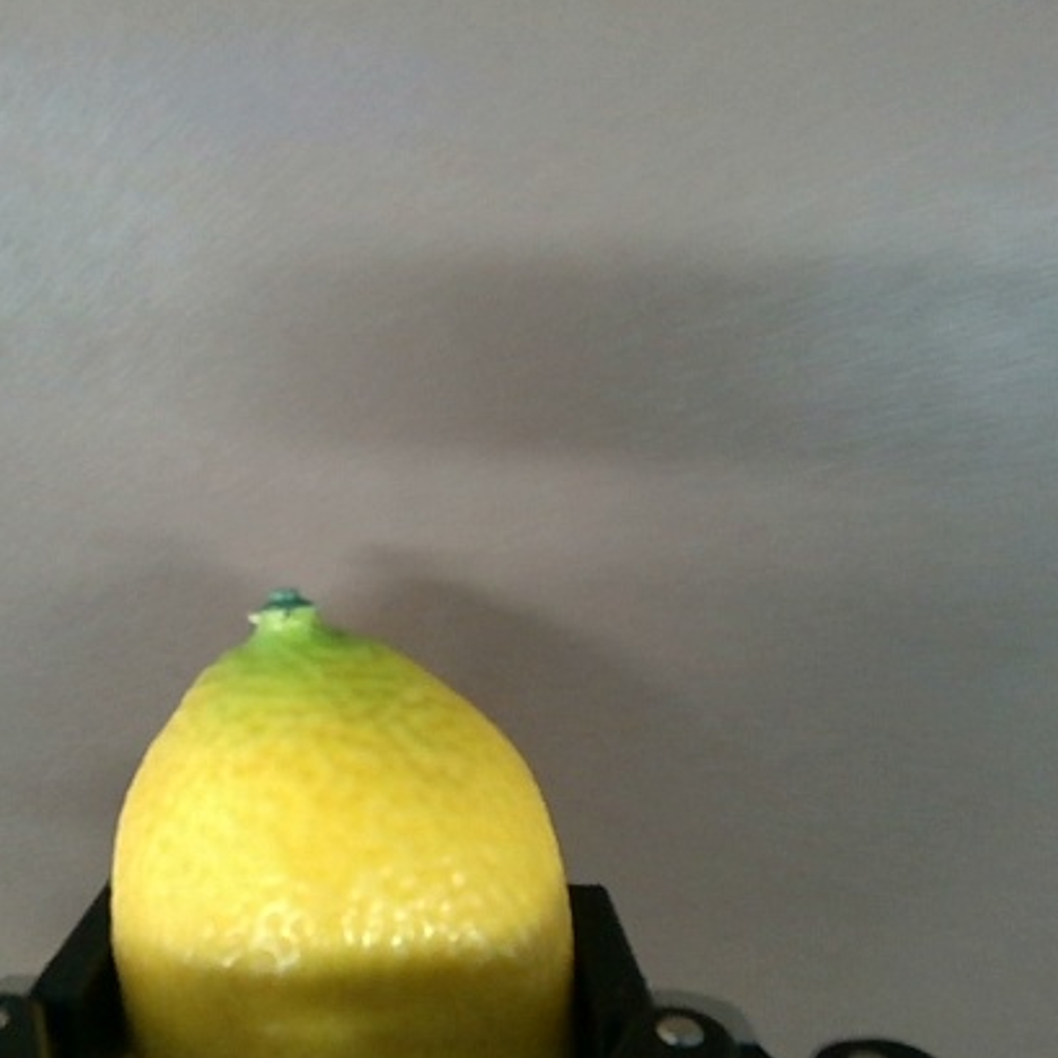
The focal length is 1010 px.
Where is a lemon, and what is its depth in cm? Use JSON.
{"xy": [342, 901], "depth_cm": 11.0}
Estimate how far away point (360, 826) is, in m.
0.114
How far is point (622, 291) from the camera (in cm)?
16.2
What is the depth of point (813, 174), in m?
0.157
